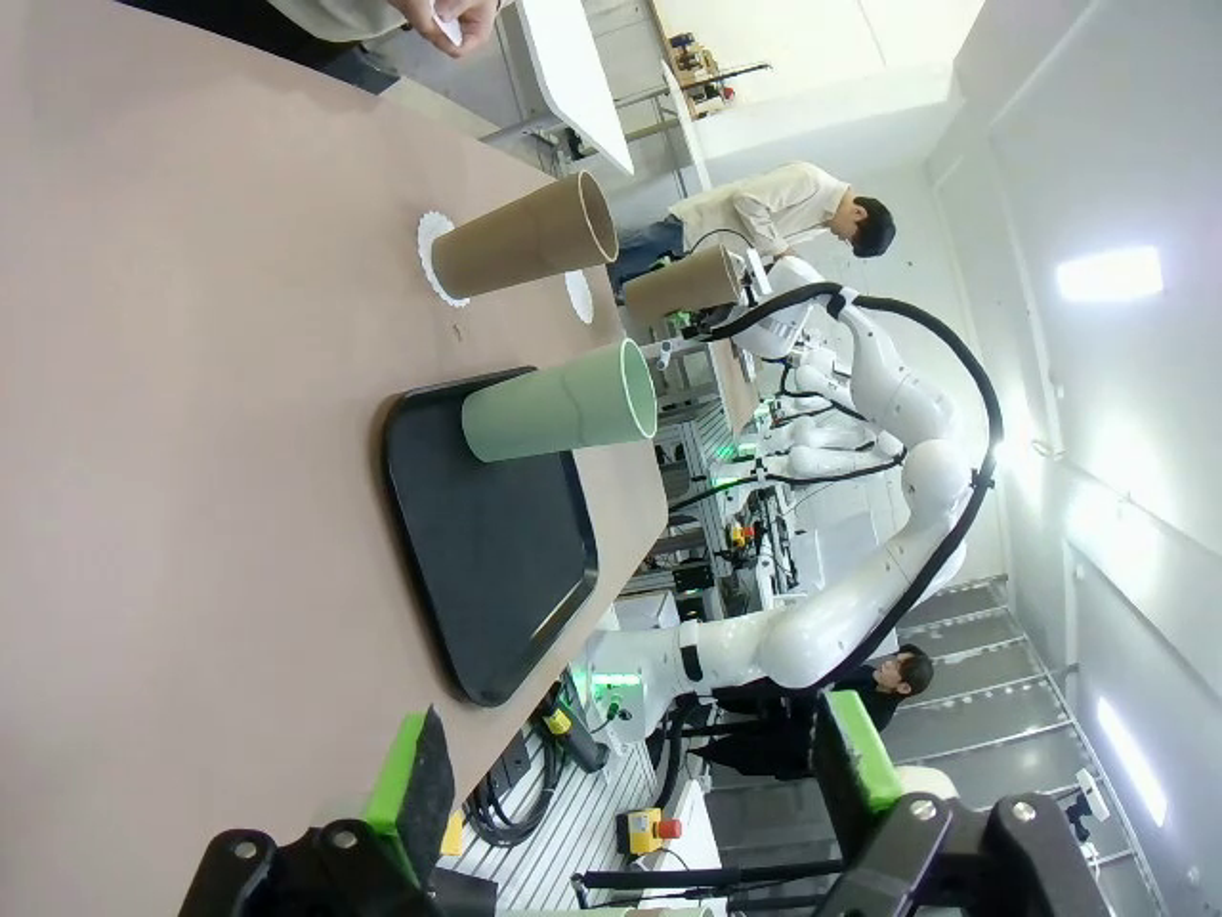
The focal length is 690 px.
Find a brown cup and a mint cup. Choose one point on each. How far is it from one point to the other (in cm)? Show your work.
Brown cup: pixel (554, 230), depth: about 55.9 cm
Mint cup: pixel (596, 400), depth: about 54.8 cm
Difference across the image: about 14.9 cm
Depth difference = 55.9 - 54.8 = 1.1 cm
Straight-line distance = sqrt(difference across the image^2 + depth difference^2) = sqrt(14.9^2 + 1.1^2) = 14.9 cm
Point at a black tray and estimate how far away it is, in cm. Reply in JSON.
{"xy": [499, 533], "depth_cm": 62.8}
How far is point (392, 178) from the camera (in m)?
0.566
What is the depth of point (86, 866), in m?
0.202
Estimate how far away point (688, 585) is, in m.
2.838
